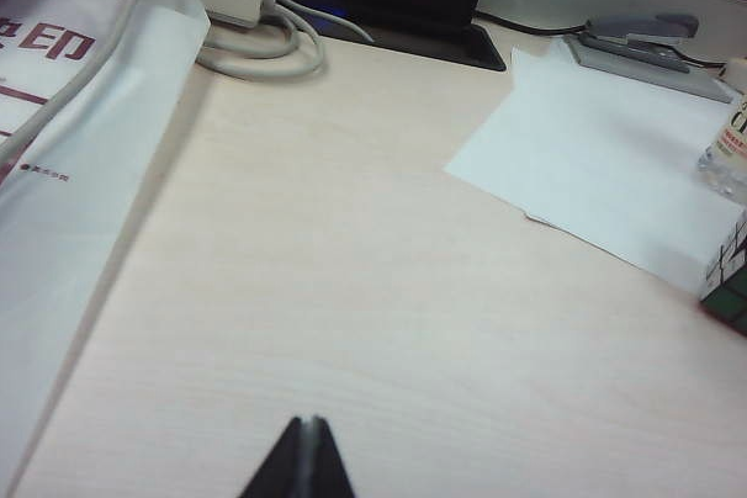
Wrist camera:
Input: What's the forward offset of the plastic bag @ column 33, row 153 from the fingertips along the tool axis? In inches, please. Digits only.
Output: 7.2
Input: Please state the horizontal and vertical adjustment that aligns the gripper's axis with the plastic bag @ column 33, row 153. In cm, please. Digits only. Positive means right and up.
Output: (-15.1, -3.1)
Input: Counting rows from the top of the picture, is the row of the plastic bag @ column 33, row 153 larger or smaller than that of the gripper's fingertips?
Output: smaller
